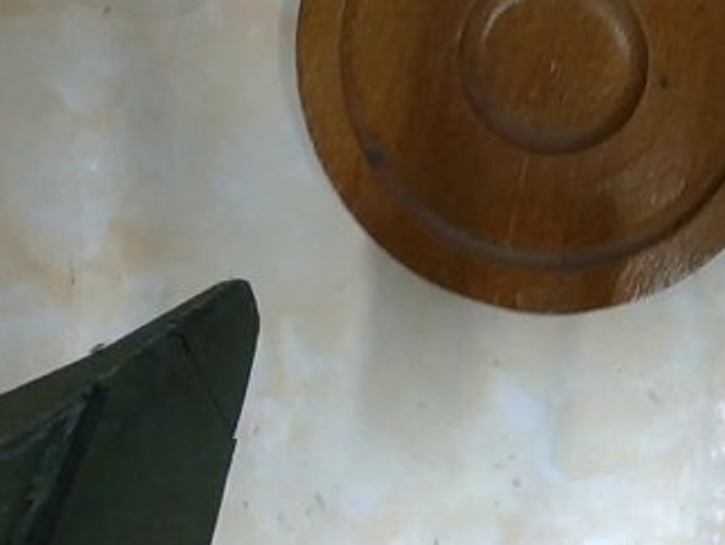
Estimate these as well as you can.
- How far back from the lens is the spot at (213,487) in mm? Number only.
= 139
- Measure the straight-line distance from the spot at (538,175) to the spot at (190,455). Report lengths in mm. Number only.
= 95
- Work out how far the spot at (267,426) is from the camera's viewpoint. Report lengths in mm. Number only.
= 208
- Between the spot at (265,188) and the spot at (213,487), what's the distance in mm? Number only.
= 78
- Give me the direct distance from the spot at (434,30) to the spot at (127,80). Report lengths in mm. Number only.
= 67
